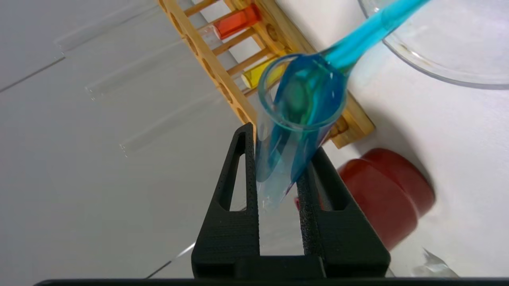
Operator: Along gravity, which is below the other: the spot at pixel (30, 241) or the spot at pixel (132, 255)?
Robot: the spot at pixel (132, 255)
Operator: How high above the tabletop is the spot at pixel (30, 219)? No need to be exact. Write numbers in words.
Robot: forty-two centimetres
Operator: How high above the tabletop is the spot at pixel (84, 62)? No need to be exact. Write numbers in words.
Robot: twenty-three centimetres
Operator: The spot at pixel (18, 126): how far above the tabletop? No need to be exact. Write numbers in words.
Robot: thirty-seven centimetres
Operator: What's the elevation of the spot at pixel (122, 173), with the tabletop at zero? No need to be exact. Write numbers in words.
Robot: twenty-seven centimetres
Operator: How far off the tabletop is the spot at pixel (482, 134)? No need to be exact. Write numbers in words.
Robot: zero centimetres
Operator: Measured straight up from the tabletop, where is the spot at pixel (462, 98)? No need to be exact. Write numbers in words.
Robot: zero centimetres
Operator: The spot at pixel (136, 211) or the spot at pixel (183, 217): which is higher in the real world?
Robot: the spot at pixel (136, 211)
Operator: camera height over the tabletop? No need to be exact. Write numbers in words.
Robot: thirteen centimetres
